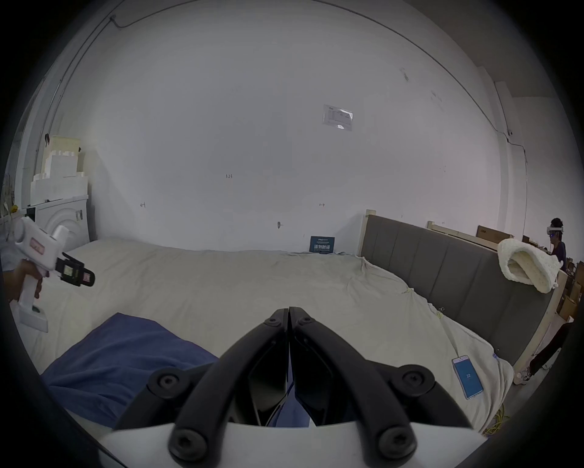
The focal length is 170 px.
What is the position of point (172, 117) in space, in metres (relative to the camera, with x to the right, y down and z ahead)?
(-0.798, -0.781, 0.793)

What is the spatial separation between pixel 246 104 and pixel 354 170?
2.800 ft

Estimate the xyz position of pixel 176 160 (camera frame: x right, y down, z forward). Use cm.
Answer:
(-73.9, -47.0, 88.0)

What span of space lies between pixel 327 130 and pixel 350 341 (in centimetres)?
116.6

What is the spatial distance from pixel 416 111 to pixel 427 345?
1.811 metres

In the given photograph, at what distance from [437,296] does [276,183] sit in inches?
40.51

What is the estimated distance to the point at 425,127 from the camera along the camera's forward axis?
3.655ft

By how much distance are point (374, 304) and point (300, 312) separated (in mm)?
594

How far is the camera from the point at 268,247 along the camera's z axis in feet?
3.676

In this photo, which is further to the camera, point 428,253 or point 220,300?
point 428,253

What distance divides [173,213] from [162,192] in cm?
16.5

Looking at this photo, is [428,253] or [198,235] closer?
[428,253]

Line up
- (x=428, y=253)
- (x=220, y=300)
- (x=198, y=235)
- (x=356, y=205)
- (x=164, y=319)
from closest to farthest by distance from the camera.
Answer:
(x=164, y=319), (x=220, y=300), (x=428, y=253), (x=198, y=235), (x=356, y=205)

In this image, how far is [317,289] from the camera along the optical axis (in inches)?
26.37

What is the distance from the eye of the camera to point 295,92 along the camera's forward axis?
91.0 cm

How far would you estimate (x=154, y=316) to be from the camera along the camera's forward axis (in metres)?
0.366

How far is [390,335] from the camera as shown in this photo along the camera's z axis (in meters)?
0.404

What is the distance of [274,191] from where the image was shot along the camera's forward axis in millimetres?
1049

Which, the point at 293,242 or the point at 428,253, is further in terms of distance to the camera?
the point at 293,242

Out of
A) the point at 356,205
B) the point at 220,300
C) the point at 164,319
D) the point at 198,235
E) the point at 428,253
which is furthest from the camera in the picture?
the point at 356,205

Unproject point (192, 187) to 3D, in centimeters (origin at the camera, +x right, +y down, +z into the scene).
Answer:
(-62.3, -29.3, 94.3)

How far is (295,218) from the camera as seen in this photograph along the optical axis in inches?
43.75

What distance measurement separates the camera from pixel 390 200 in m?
1.211
